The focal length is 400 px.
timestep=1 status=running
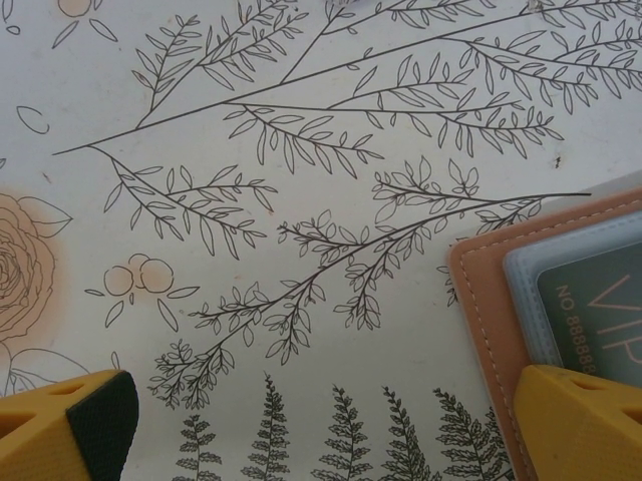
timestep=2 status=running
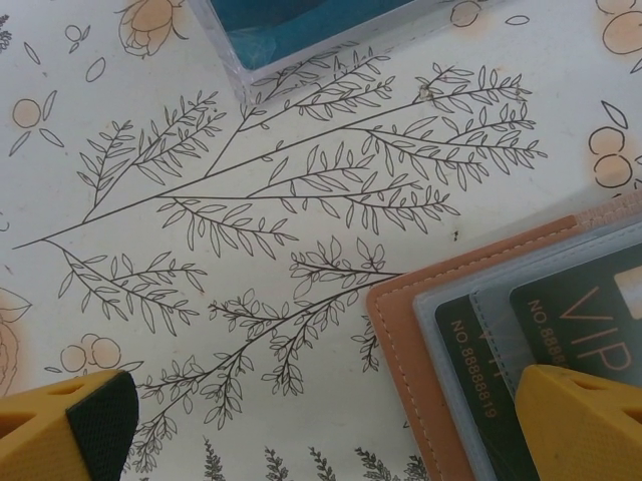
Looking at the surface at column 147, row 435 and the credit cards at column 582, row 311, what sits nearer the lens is the credit cards at column 582, row 311.
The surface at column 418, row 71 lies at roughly 109 millimetres from the camera.
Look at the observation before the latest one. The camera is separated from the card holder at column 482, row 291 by 98 millimetres.
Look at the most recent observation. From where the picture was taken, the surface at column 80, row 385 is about 83 millimetres away.
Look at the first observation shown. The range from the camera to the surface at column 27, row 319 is 107 millimetres.
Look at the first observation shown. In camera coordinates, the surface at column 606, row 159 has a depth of 97 millimetres.
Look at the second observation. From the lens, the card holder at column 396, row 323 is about 106 millimetres away.
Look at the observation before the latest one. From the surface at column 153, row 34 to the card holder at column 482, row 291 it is 108 millimetres.
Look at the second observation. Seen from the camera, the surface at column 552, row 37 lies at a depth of 106 millimetres.
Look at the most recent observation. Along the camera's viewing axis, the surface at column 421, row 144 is 109 millimetres out.
